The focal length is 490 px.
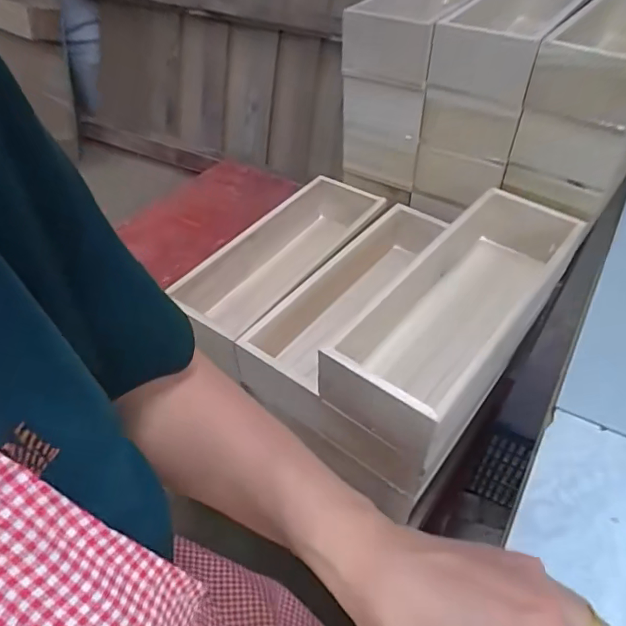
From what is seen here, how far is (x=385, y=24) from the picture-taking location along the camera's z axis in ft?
1.720

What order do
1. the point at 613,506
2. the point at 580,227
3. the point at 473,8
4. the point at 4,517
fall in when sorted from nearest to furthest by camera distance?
the point at 4,517 → the point at 613,506 → the point at 580,227 → the point at 473,8

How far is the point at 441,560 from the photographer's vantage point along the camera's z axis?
0.228m

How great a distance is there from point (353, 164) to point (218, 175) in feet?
2.021

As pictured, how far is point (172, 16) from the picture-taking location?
1958 mm

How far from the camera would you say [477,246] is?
0.544m

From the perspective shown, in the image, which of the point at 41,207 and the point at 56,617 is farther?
the point at 41,207

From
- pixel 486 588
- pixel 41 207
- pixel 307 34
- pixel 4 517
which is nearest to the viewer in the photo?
pixel 4 517

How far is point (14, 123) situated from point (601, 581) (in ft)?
1.327

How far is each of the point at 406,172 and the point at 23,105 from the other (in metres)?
0.512

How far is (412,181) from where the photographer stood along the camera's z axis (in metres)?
0.630

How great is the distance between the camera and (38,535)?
13.3cm

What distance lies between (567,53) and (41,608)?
1.811 feet

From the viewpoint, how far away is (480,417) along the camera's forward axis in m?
0.580

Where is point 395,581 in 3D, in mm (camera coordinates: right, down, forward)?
(37, 121, 221)

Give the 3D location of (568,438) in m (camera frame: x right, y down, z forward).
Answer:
(0.205, 0.100, 0.392)

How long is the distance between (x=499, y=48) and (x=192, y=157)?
1819mm

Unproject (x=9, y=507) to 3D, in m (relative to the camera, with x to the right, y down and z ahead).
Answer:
(-0.079, 0.051, 0.129)

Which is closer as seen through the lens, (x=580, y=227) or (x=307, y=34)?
(x=580, y=227)

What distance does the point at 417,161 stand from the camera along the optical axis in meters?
0.606

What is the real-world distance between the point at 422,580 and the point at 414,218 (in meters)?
0.455

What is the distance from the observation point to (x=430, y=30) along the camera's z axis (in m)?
0.504

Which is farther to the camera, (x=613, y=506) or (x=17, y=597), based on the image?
(x=613, y=506)
